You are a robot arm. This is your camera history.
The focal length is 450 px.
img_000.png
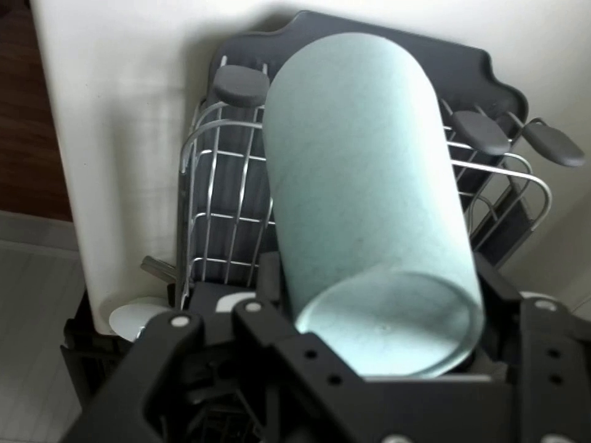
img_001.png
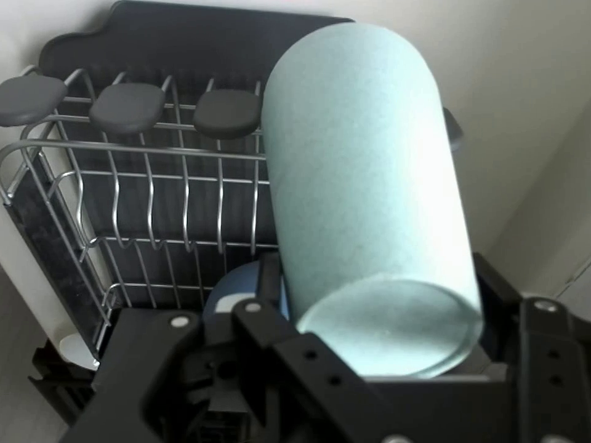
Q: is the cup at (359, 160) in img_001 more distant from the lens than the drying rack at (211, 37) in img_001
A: no
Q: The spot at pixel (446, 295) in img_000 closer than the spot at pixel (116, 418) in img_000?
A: no
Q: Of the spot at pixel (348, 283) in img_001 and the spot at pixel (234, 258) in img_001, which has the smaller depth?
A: The spot at pixel (348, 283) in img_001, by the look of it.
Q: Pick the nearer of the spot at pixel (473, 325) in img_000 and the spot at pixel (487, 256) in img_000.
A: The spot at pixel (473, 325) in img_000 is the nearer one.
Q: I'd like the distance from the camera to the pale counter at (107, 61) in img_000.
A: 16.8 inches.
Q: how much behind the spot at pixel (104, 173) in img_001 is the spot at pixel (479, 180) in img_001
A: 2.5 inches.
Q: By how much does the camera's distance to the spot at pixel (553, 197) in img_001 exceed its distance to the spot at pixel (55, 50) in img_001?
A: By about 4.2 inches.
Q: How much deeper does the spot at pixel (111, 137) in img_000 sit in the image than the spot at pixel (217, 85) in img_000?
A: 7.5 inches more distance.
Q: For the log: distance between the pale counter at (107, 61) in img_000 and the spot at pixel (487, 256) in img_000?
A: About 16.7 inches apart.
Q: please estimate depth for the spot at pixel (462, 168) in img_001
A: Roughly 17.8 inches.
